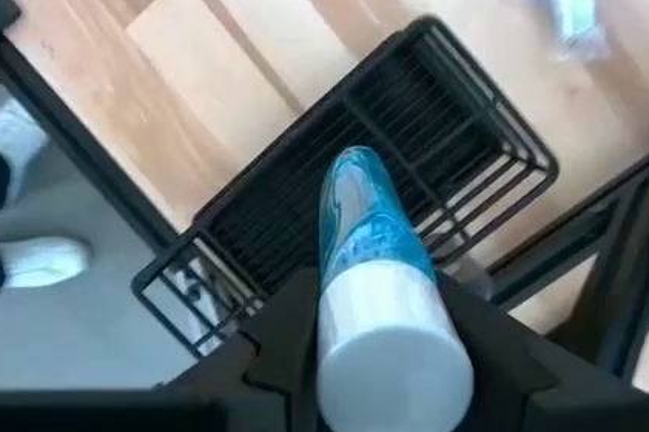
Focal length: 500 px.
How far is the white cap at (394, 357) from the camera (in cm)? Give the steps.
Actual size ≈ 2.1 cm
Opposite edges: (319, 357), (467, 357)
Size in pixels = 467 − 319 = 148 px
Distance = focal length × actual size / size in pixels = 500 × 2.1 / 148 = 7.1 cm
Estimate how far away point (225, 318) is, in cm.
26.4
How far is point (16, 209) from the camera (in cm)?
118.4
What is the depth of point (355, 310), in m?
0.074
